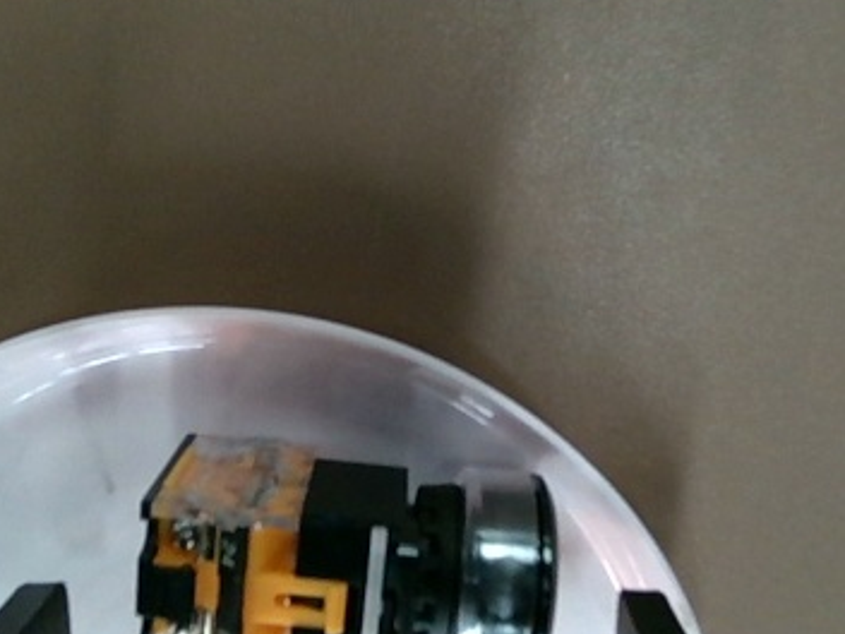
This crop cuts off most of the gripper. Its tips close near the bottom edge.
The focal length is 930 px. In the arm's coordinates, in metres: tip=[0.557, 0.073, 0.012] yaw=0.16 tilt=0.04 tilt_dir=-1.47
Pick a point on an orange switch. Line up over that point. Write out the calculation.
Orange switch: at (337, 572)
Going straight down, the gripper lands at: (353, 613)
Offset right in the picture ≈ 0.000 m
Offset up in the picture ≈ 0.018 m
Picture right, in the arm's axes = (cos(yaw), sin(yaw)) = (cos(0.16), sin(0.16)) = (0.987, 0.159)
Picture up, in the arm's axes = (-sin(yaw), cos(yaw)) = (-0.159, 0.987)
Move = offset right × picture right + offset up × picture up = 0.000 × (0.987, 0.159) + 0.018 × (-0.159, 0.987) = (-0.003, 0.018) m
Target = tip + move = (0.557, 0.073) + (-0.003, 0.018) = (0.554, 0.091) m
Distance to move = √((-0.003)² + 0.018²) = 0.018 m
Lined up already (within 0.02 m)? 0.018 < 0.02, so yes
